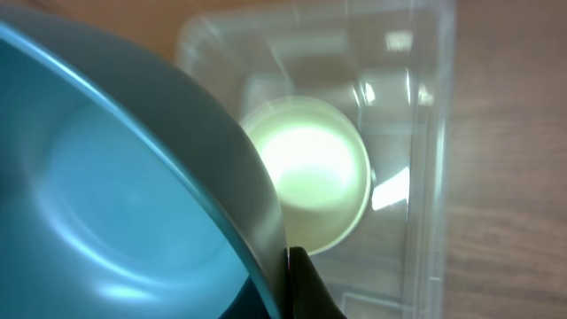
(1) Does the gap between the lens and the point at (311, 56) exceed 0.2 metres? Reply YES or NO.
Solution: YES.
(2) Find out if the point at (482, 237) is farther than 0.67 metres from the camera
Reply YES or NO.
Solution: NO.
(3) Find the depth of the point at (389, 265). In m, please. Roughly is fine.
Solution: 0.35 metres.
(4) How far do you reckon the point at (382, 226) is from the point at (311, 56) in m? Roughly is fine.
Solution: 0.23 metres.
